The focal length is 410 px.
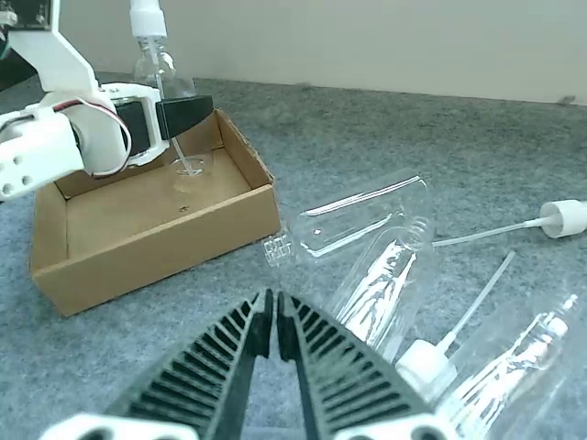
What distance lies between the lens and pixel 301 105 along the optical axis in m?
0.453

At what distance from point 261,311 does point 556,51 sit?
1.257ft

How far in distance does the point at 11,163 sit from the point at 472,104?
1.246 feet

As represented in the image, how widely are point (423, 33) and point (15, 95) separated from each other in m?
0.565

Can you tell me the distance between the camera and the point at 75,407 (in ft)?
0.716

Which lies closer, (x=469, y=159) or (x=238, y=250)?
(x=238, y=250)

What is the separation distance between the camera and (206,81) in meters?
0.539

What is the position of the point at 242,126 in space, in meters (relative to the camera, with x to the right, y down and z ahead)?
(-0.064, -0.099, 0.434)

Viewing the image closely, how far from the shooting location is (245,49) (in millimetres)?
499

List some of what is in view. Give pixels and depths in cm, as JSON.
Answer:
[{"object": "cardboard box", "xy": [157, 228], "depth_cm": 25.4}]

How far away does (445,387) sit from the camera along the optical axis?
202 millimetres

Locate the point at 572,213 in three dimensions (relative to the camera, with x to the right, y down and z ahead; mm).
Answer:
(164, -4, 253)

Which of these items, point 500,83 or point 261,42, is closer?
point 500,83

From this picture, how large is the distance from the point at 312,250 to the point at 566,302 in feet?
0.497

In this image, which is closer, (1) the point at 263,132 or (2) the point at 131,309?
(2) the point at 131,309

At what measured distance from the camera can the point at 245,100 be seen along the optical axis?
48.1 centimetres

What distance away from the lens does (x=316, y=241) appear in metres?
0.290

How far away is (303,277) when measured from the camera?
0.875 feet
